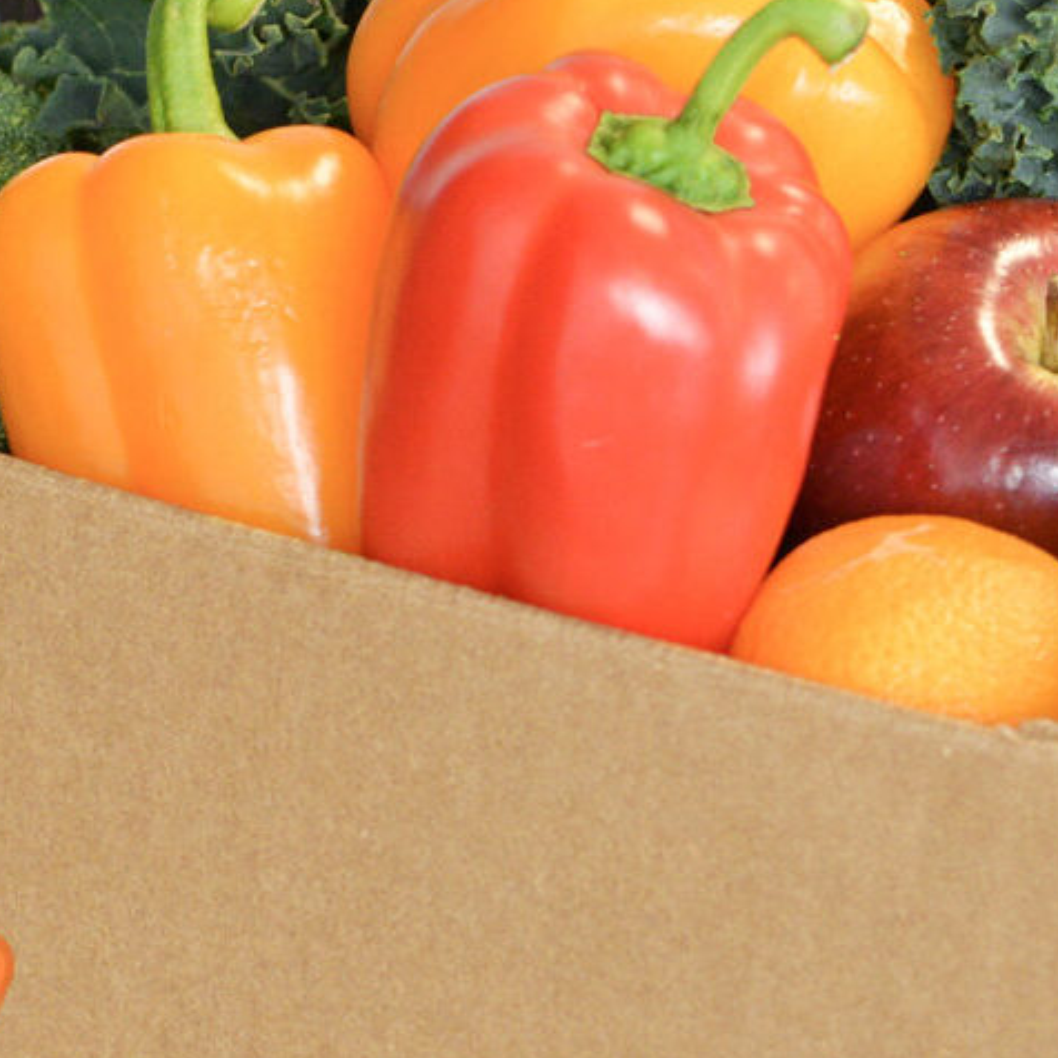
I need the actual distance from the red bell pepper at pixel (610, 336) to the spot at (761, 436), not the on-screen one. Use mm. A rough figure will do. Digits only.
Answer:
32
How far off is the red bell pepper at pixel (610, 336) from whoever took this picture? Use mm. A rough figure will do. Digits only.
Answer:
768
What distance is there between the spot at (565, 974) and the spot at (3, 583)? Use mm. A rough figure will do. Digits only.
Answer:
119
Estimate how far from the lens the spot at (52, 876) is. Use mm. A rough figure will do. Digits only.
Answer:
784
Find the depth of the spot at (761, 436). Use mm. A rough figure will do. Digits only.
Answer:
786
